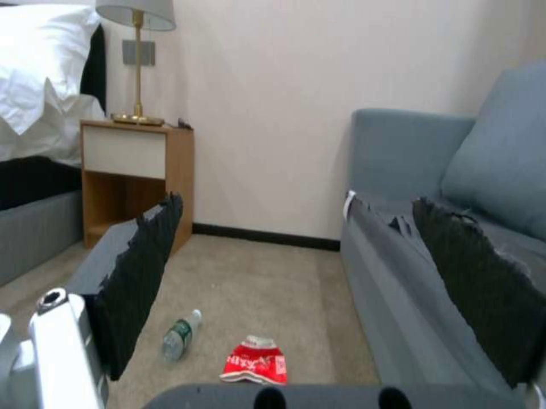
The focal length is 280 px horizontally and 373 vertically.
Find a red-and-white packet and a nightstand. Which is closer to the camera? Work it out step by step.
Red-and-white packet: pixel (256, 361), depth ≈ 73.0 cm
Nightstand: pixel (133, 163), depth ≈ 120.4 cm
Compare the depths: 73.0 < 120.4
Answer: red-and-white packet
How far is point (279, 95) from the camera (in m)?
1.454
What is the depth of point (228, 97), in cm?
147.7
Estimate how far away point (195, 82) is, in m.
1.480
